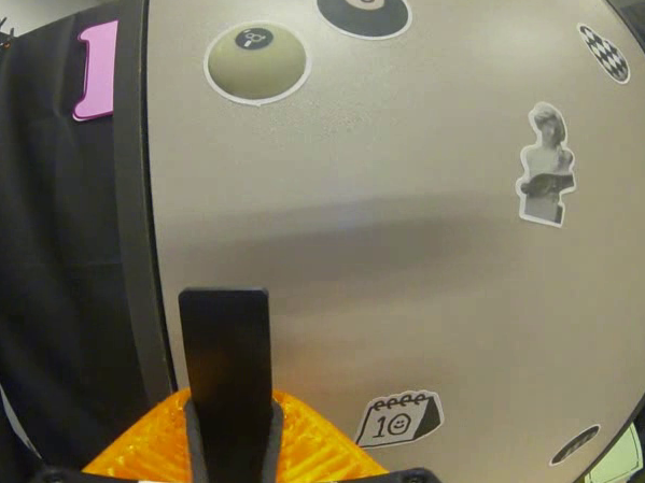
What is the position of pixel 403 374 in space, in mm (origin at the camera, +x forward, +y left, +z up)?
(157, -44, -74)

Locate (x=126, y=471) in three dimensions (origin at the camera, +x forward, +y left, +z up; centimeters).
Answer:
(6.4, 4.9, -7.5)

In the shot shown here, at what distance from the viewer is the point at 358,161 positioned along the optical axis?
14.9 centimetres

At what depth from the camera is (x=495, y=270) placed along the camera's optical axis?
0.515ft

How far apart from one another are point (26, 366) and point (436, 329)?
26.57 inches

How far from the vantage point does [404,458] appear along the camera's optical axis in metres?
0.161

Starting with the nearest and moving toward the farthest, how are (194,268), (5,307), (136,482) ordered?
(136,482), (194,268), (5,307)

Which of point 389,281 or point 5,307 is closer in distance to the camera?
point 389,281

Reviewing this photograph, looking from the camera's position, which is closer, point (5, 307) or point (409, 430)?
point (409, 430)

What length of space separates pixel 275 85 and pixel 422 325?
0.145 m

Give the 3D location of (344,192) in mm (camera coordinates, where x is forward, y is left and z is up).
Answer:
(150, -10, 24)

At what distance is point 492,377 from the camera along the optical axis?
161 millimetres

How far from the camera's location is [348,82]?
0.147 meters

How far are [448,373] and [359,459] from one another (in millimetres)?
91

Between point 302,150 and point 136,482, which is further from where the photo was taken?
point 302,150

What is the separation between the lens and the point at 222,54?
143mm

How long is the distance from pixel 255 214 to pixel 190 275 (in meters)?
0.044

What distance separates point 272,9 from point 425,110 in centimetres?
9.9

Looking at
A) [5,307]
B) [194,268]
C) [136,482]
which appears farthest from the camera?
[5,307]

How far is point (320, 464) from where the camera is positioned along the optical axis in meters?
0.083

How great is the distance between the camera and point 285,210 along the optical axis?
0.149m

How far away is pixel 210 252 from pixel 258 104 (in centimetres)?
8.1

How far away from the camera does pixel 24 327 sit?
0.413 meters
